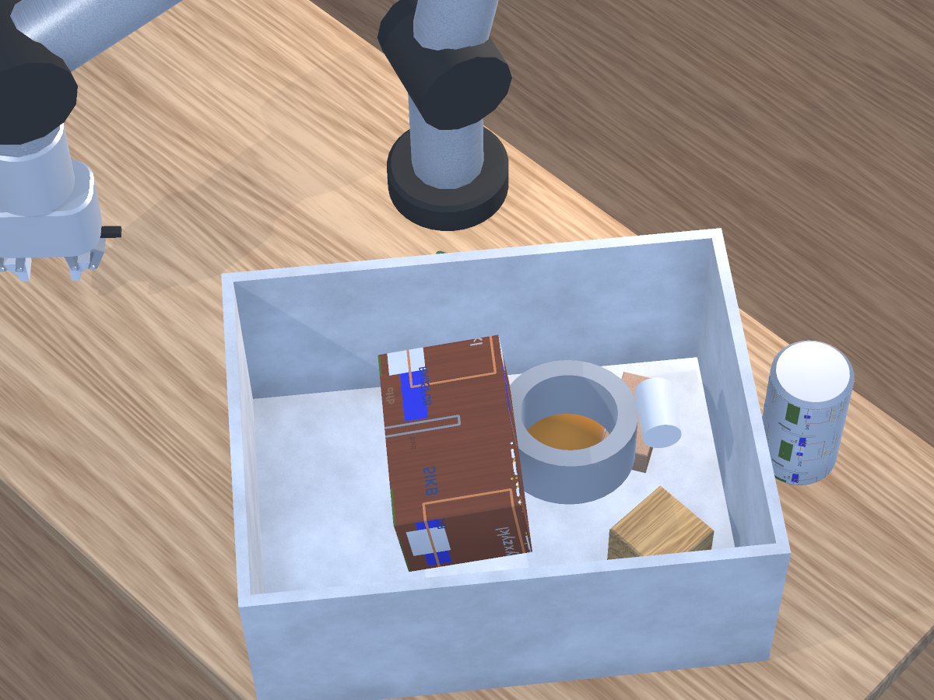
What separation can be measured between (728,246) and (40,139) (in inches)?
49.73

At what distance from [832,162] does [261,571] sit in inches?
52.32

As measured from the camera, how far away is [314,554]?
1820 mm

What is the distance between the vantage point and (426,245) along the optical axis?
78.86 inches

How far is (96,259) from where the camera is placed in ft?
6.088

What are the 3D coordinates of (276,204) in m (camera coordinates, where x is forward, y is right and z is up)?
(2.032, -0.172, 0.131)

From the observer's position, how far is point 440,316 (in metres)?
1.837

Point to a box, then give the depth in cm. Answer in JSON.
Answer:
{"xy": [453, 454], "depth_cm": 165.0}

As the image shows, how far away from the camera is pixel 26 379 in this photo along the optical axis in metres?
1.926

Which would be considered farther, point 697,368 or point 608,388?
point 697,368

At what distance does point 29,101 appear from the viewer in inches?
65.45

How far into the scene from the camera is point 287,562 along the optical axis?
1816 mm

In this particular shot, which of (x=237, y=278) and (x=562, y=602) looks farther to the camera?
(x=237, y=278)

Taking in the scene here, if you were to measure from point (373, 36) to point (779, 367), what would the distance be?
136.2 centimetres

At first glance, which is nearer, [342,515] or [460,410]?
[460,410]

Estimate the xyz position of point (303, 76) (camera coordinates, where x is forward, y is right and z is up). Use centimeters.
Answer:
(212.0, -15.4, 25.8)

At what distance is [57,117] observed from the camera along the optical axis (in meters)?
1.688

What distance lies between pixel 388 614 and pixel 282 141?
594mm
